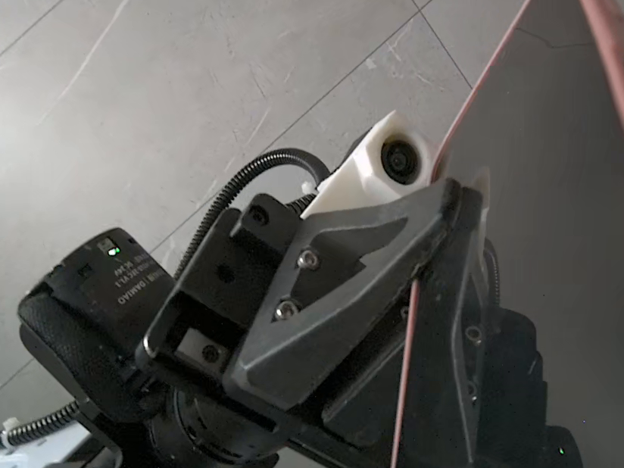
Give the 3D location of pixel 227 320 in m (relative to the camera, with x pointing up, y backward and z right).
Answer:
(-0.028, -0.182, -0.027)

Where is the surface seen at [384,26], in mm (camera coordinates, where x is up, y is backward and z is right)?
(237, -646, 95)

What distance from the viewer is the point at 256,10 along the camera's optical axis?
25.69 inches

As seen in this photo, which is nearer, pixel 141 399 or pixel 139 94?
pixel 141 399

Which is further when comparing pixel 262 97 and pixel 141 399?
pixel 262 97

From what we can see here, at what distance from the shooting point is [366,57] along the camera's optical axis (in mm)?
649

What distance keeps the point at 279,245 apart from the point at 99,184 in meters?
0.538

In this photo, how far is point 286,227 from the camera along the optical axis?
0.644ft

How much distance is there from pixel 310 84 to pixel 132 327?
47.0 cm

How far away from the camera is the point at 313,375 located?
15.0 centimetres

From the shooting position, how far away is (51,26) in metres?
0.665

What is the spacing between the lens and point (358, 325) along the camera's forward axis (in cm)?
14.0

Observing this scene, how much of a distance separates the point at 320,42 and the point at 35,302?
19.46 inches

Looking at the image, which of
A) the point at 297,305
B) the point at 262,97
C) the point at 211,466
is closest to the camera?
the point at 297,305

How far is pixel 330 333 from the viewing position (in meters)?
0.144

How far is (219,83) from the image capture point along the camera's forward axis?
2.167 feet

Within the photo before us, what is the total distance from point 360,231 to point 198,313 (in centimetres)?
6.4
